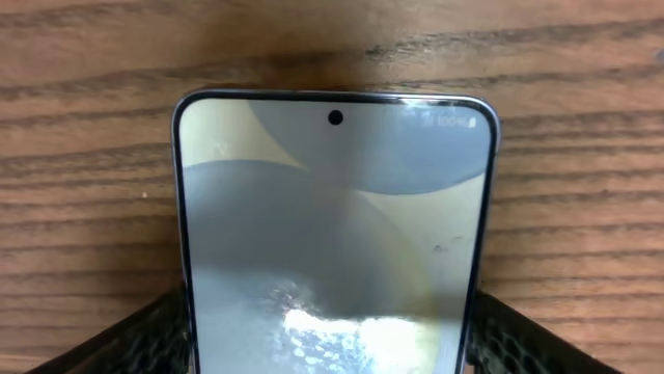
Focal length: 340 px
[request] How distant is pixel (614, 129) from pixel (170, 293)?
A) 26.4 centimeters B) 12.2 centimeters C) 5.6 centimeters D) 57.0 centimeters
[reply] B
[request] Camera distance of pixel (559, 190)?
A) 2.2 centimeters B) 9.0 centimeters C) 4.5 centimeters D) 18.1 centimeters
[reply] B
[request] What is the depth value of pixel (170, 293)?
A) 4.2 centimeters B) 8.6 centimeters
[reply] B
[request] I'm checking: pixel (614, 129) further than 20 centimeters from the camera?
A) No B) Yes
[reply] A
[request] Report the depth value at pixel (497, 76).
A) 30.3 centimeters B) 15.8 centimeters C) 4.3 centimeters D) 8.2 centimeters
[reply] D
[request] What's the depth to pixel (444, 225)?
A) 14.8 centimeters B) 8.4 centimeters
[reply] B
